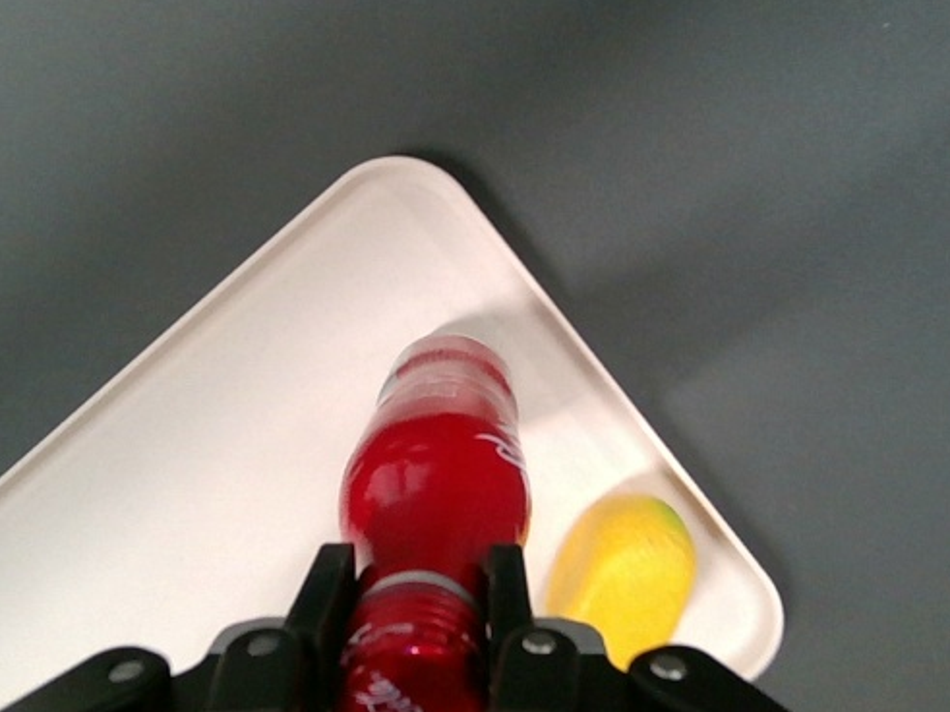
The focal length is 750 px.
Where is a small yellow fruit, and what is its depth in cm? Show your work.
Pixel: (616, 573)
Endpoints: (571, 529), (683, 611)
Apparent size = sqrt((683 - 571)**2 + (611 - 529)**2) = 139 px
Real size ~ 5.1 cm
Distance = focal length * real size / apparent size = 750 * 5.1 / 139 = 27.5 cm
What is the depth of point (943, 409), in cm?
28.7
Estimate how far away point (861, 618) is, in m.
0.303
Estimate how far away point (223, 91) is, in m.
0.296
